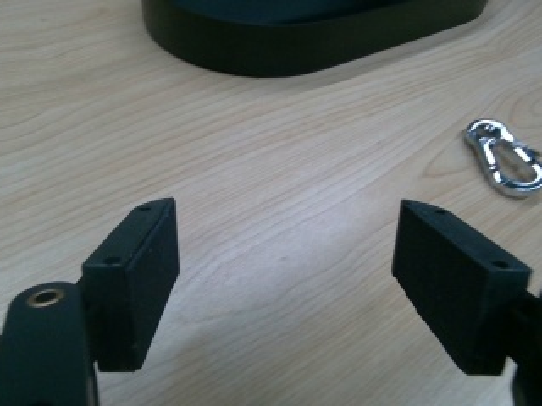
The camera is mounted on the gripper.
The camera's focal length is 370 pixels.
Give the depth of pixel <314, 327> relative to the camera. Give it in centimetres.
It's roughly 12.6 cm from the lens.
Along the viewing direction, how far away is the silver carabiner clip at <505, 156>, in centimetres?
About 19.1 cm from the camera.
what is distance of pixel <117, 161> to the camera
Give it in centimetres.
About 16.3 cm from the camera.
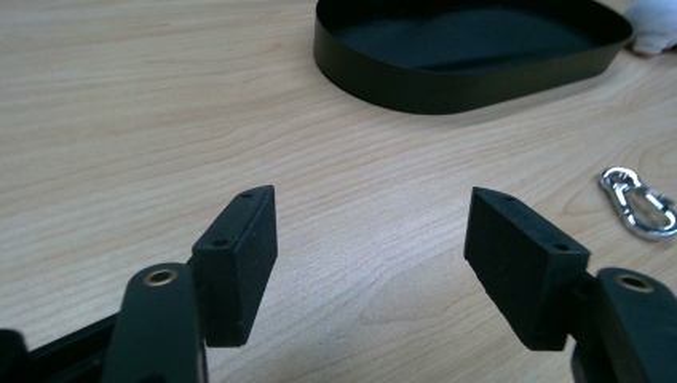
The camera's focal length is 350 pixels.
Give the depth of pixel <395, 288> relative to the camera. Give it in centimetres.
It's roughly 14.7 cm from the lens.
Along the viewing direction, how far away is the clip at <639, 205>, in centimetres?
About 19.3 cm from the camera.
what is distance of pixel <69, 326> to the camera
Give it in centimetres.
About 12.5 cm from the camera.
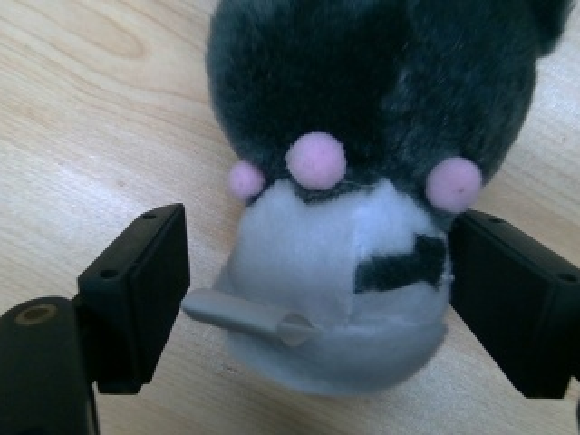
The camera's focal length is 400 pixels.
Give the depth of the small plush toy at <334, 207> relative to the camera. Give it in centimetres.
It's roughly 7.3 cm from the lens.
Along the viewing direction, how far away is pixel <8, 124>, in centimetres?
About 12.5 cm from the camera.
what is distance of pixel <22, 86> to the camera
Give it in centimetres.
About 12.3 cm from the camera.
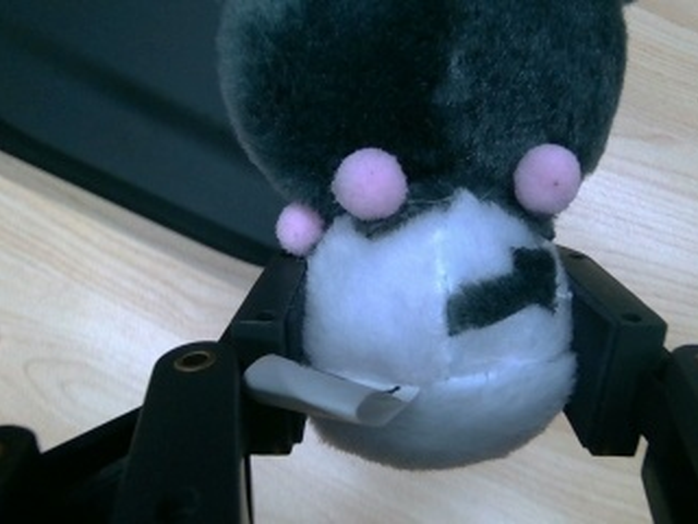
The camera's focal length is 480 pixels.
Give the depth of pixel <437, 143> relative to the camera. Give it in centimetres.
It's roughly 6.7 cm from the lens.
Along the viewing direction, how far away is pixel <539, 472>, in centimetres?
About 20.6 cm from the camera.
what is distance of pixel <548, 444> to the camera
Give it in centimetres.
About 20.6 cm from the camera.
